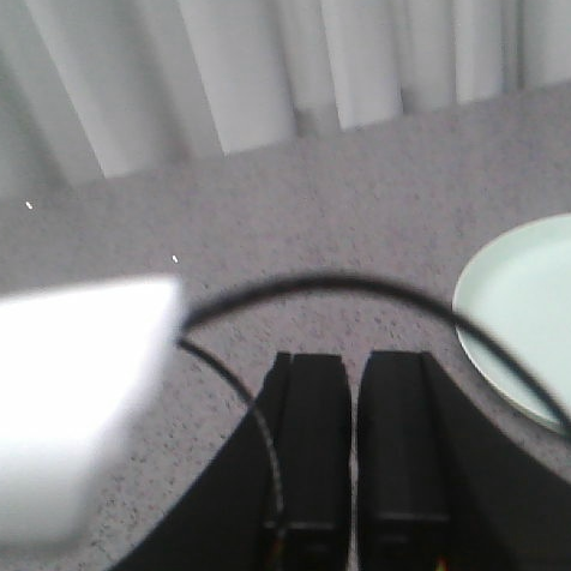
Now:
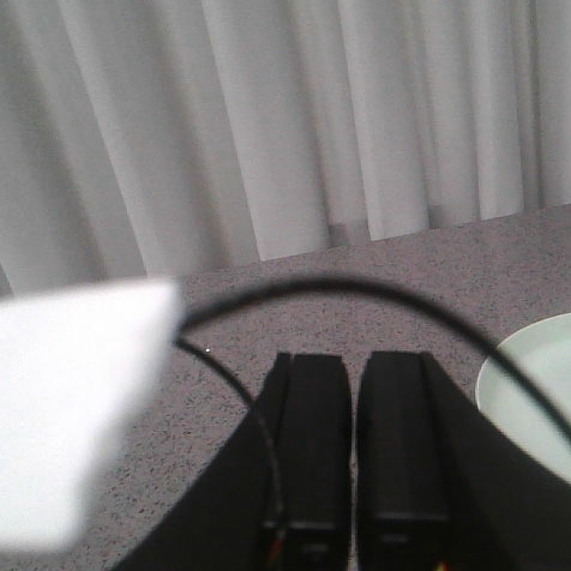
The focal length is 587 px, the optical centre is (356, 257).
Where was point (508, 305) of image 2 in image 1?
[485, 205]
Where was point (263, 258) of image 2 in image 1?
[226, 149]
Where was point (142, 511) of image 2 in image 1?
hidden
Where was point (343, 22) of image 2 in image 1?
out of view
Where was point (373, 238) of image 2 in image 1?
[343, 124]
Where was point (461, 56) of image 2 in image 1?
out of view
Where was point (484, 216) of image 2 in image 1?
[461, 96]
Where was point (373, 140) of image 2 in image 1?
[341, 16]
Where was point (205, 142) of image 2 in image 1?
[150, 16]
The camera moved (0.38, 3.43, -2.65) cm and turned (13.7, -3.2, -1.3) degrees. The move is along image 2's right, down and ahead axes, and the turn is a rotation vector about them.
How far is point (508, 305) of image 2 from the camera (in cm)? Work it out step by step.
Match in image 1: (485, 205)
Lens distortion: small
Without the rotation = (485, 205) rotated by (-13.7, 3.2, 1.3) degrees = (521, 350)
Shift in y = 350 - 305 = 45 px
Pixels from centre = 350 - 257 = 93 px
Depth = (focal length × move down - pixels from centre × move ahead) / shift = (587 × 3.43 - 93 × (-2.65)) / 45 = (2013.41 - (-246.45)) / 45 = 2259.86 / 45 = 50.2 cm
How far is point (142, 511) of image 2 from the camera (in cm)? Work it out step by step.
Match in image 1: hidden, so can't triangulate
Depth by eye ≈ 35.6 cm
